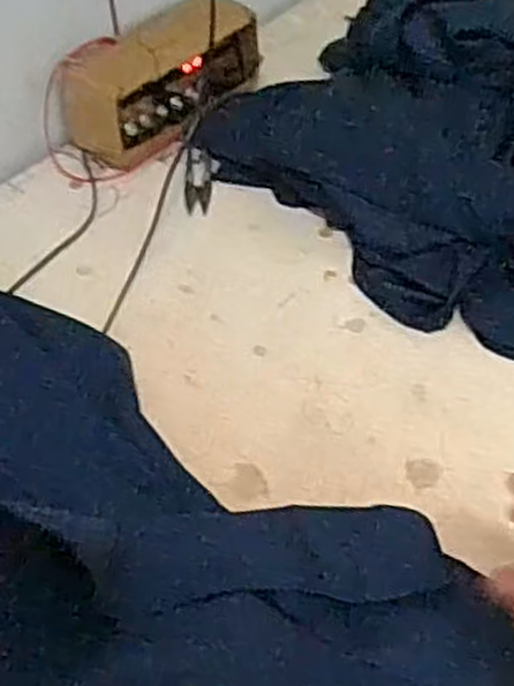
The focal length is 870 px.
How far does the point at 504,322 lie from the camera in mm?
607

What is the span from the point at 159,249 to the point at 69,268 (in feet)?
0.230

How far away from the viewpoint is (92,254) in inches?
26.79

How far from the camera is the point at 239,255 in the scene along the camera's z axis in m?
0.674

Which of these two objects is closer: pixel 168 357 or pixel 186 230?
pixel 168 357

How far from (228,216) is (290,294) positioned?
103mm

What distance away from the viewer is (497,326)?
60.7 centimetres

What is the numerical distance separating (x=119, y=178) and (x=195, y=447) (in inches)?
11.52

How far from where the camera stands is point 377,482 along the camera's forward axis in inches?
21.01

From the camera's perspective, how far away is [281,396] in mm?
580

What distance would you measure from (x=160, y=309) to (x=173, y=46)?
265 mm

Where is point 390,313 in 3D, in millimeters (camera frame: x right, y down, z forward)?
(95, -22, 625)

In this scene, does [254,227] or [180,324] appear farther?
[254,227]

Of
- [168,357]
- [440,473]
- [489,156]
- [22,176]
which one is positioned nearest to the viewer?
[440,473]

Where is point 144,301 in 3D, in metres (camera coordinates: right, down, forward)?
(-0.083, -0.031, 0.641)

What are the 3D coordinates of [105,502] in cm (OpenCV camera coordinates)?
(-7.6, 7.9, 43.8)

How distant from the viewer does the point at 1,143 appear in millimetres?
738

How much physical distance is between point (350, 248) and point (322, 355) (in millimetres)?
109

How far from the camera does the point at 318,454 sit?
1.802 ft

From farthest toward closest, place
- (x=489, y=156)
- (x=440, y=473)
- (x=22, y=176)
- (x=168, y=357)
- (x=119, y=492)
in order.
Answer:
(x=22, y=176) > (x=489, y=156) > (x=168, y=357) > (x=440, y=473) > (x=119, y=492)

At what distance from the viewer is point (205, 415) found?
0.569 m

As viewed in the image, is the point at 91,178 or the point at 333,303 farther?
the point at 91,178

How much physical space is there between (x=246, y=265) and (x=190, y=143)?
0.494 feet
